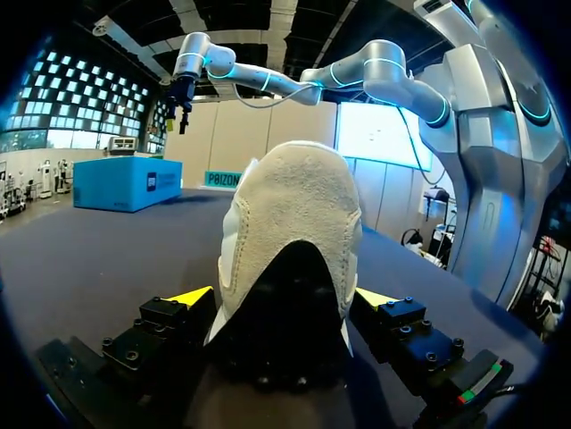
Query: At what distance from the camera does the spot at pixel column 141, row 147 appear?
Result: Approximately 172.6 in
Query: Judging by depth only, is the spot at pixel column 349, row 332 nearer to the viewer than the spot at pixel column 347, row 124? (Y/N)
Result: Y
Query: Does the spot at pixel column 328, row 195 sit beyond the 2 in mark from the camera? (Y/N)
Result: Y
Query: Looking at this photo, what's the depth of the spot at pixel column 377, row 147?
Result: Approximately 65.8 in
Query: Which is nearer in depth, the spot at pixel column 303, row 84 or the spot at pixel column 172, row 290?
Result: The spot at pixel column 172, row 290
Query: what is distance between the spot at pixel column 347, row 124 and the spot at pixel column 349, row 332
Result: Approximately 83.9 in
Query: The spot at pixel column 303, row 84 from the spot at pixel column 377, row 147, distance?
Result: Approximately 54.5 in
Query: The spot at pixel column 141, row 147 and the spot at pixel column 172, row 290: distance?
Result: Approximately 257.5 in
